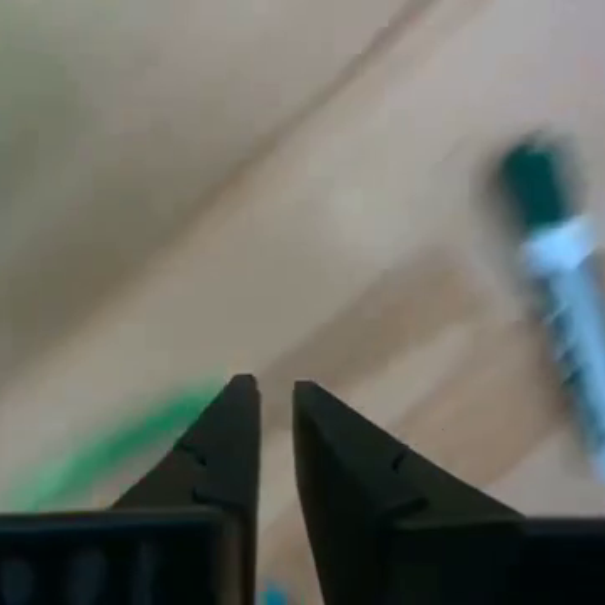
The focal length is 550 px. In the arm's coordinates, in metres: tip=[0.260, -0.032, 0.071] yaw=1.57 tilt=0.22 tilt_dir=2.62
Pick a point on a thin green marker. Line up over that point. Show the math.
Thin green marker: at (110, 446)
Spot straight below the gripper: (239, 331)
Gap right in the picture ≈ -0.043 m
Gap up in the picture ≈ -0.039 m
Picture right, in the arm's axes = (cos(yaw), sin(yaw)) = (cos(1.57), sin(1.57)) = (0.001, 1.000)
Picture up, in the arm's axes = (-sin(yaw), cos(yaw)) = (-1.000, 0.001)
Move = gap right × picture right + gap up × picture up = -0.043 × (0.001, 1.000) + (-0.039) × (-1.000, 0.001) = (0.039, -0.043) m
Target = tip + move = (0.260, -0.032) + (0.039, -0.043) = (0.299, -0.075) m
Distance to move = √(0.039² + (-0.043)²) = 0.058 m
Lined up before the move (within 0.02 m)? 0.058 ≥ 0.02, so no
